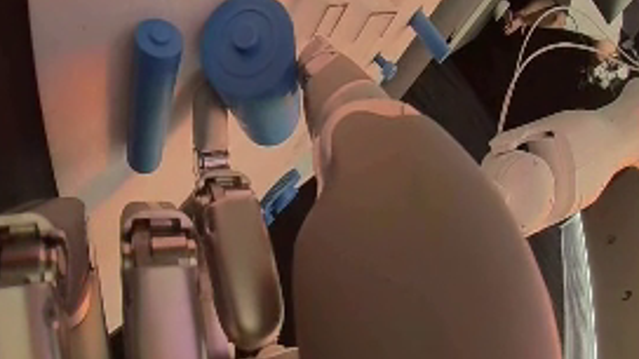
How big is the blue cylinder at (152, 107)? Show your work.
True size ≈ 4.7 cm
Edge pixels: (147, 173), (160, 18)
Size in pixels = √((160 − 147)² + (173 − 18)²) = 156 px
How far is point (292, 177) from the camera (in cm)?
37.3
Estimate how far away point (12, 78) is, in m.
0.065
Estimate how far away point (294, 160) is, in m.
0.349
